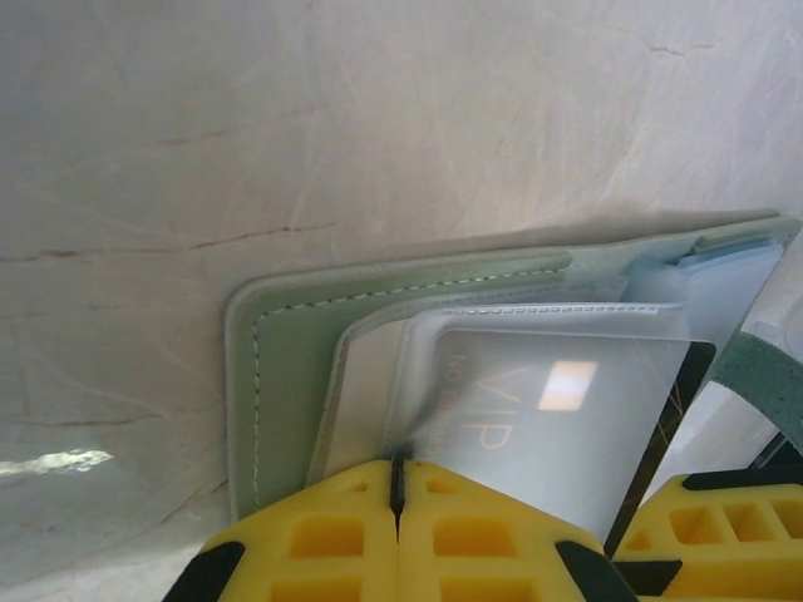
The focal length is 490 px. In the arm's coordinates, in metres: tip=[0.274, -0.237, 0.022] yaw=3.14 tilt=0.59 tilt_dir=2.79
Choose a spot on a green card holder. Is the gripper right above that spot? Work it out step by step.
Green card holder: pixel (289, 332)
Spot straight below the gripper: (379, 462)
Offset right in the image ≈ -0.013 m
Offset up in the image ≈ 0.040 m
Image right, in the arm's axes = (cos(yaw), sin(yaw)) = (cos(3.14), sin(3.14)) = (-1.000, 0.002)
Image up, in the arm's axes = (-sin(yaw), cos(yaw)) = (-0.002, -1.000)
Move = offset right × image right + offset up × image up = -0.013 × (-1.000, 0.002) + 0.040 × (-0.002, -1.000) = (0.013, -0.040) m
Goal = tip + move = (0.274, -0.237) + (0.013, -0.040) = (0.287, -0.277) m
Distance to move = √(0.013² + (-0.040)²) = 0.042 m
Lined up (within 0.02 m)? 0.042 ≥ 0.02, so no
